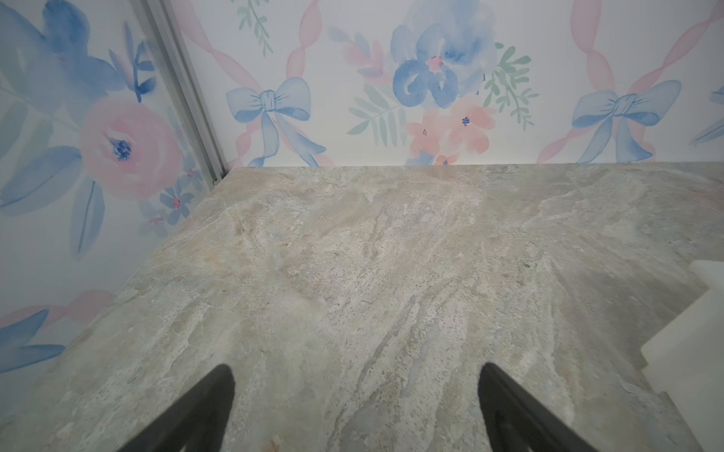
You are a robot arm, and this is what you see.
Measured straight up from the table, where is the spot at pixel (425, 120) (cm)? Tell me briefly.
Its height is 5.9 centimeters.
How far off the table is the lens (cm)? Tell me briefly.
The camera is at 19.0 centimeters.
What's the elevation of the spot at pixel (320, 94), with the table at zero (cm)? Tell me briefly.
It's 10.1 centimeters up.
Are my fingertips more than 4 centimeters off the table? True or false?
true
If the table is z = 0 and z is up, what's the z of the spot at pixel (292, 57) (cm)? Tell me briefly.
Its height is 14.9 centimeters.
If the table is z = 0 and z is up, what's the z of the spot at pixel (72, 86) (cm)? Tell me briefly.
It's 15.2 centimeters up.
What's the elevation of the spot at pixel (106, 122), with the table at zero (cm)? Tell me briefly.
Its height is 11.4 centimeters.
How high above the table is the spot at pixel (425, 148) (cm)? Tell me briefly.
Its height is 1.6 centimeters.
